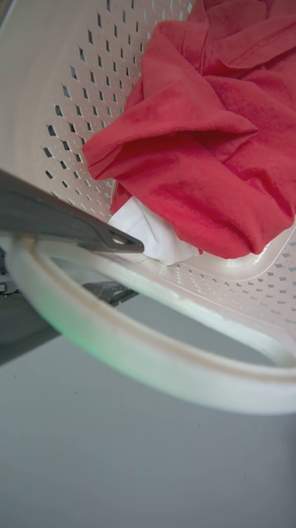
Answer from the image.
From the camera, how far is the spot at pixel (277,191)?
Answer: Approx. 0.201 m.
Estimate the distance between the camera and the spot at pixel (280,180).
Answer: Approx. 0.201 m.
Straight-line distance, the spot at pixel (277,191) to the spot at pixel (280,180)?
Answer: Approx. 0.010 m.
